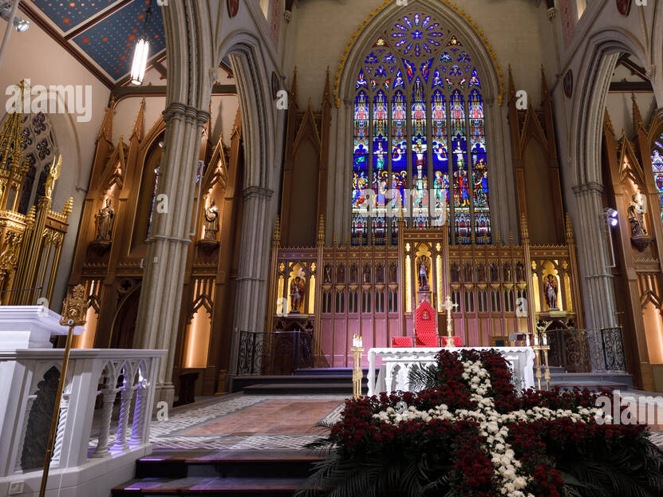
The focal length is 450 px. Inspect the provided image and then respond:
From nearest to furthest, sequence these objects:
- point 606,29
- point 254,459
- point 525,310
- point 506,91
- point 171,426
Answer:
point 254,459 < point 171,426 < point 606,29 < point 525,310 < point 506,91

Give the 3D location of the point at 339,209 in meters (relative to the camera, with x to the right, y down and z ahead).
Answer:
(0.34, -1.19, 13.74)

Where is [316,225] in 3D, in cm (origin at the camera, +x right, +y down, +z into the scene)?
(-35, -70, 1374)

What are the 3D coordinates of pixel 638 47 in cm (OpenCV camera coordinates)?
(618, -406, 813)

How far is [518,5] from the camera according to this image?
14.7 metres

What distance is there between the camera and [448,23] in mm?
14818

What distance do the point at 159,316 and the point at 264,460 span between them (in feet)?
14.8

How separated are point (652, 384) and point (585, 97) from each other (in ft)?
25.4

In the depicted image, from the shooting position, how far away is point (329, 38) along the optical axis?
1537 cm

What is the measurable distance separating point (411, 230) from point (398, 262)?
1019 mm

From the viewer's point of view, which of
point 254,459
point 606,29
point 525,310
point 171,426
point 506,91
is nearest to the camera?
point 254,459

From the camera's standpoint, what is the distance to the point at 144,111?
591 inches

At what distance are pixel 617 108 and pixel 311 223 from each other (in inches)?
409

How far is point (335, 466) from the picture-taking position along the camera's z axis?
3.09 meters

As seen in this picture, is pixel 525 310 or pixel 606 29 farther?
pixel 525 310

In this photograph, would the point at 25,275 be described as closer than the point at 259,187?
Yes

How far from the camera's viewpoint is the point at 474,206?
13.2m

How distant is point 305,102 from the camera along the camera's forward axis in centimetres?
1494

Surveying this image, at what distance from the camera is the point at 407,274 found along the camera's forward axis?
12548 mm

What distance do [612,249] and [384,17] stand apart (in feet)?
34.5

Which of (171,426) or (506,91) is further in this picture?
(506,91)

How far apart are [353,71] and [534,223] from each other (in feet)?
25.1

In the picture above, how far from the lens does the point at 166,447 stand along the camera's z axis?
172 inches
